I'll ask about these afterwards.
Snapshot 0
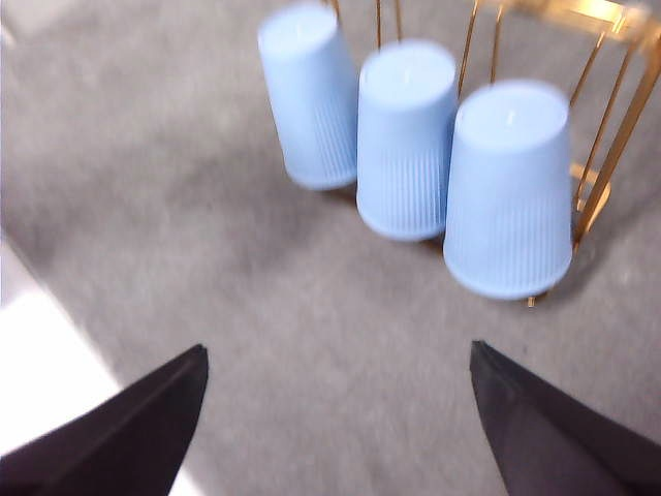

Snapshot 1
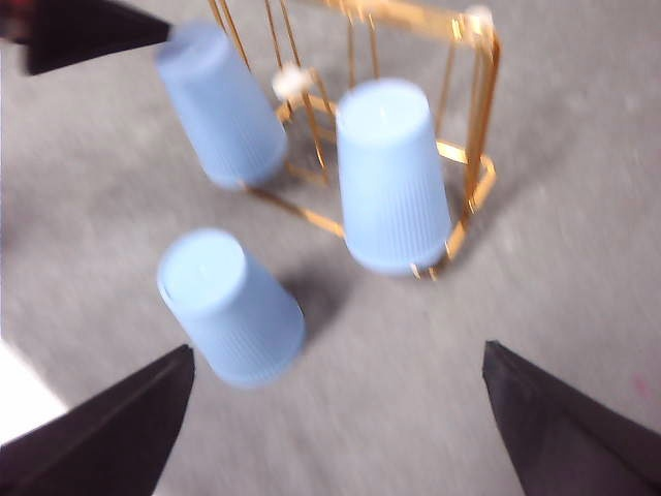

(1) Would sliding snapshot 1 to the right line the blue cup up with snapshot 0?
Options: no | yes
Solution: yes
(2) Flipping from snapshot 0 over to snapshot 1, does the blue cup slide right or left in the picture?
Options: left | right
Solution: left
